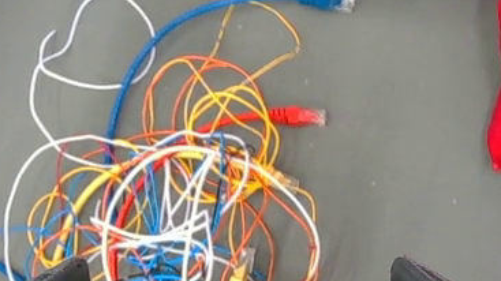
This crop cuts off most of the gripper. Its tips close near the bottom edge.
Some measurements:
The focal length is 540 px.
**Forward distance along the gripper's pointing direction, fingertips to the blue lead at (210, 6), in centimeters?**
34

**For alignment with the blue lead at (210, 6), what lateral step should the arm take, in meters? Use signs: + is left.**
+0.03

